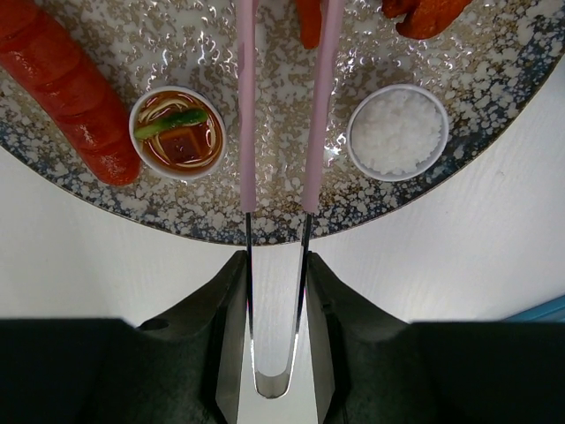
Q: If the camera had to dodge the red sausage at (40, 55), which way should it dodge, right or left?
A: right
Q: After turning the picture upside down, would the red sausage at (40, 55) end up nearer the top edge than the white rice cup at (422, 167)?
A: no
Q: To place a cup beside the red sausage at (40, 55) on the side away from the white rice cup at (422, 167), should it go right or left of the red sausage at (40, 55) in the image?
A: left
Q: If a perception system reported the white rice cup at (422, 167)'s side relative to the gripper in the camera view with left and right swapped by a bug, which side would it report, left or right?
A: left
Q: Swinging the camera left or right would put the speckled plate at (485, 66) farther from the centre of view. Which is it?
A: left
